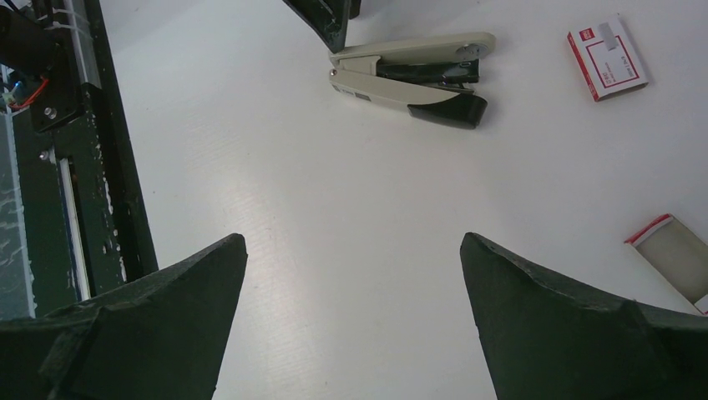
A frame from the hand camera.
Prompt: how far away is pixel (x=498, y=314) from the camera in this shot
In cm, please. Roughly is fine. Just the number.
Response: 11

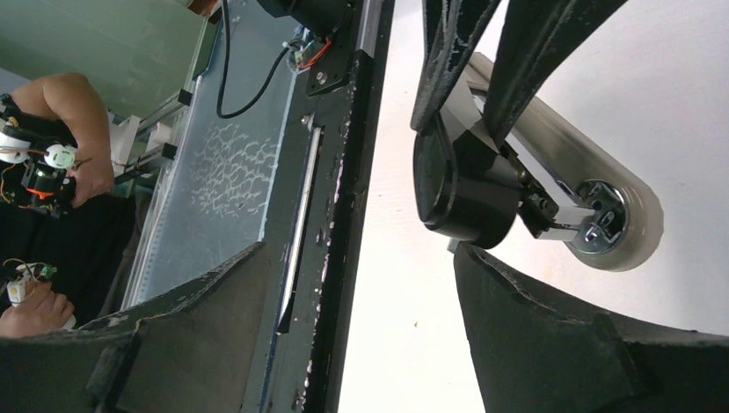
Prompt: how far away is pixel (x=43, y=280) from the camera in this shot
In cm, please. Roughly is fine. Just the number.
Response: 71

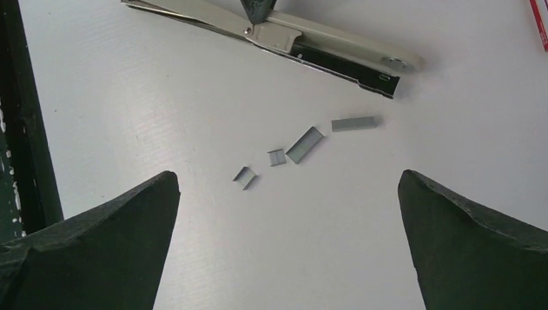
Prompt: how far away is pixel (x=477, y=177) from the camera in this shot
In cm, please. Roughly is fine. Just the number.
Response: 29

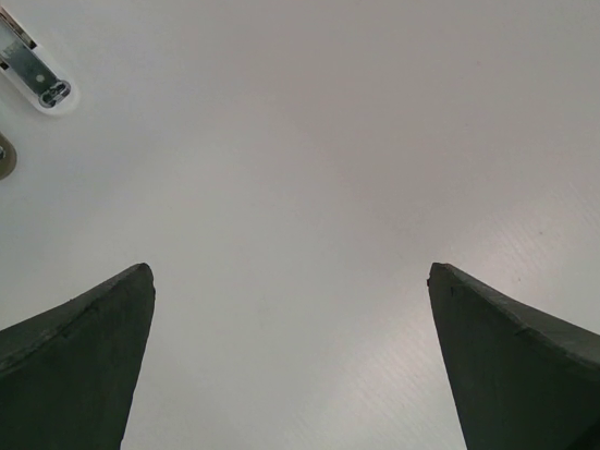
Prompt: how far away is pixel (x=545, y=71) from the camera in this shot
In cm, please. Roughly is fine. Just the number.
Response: 34

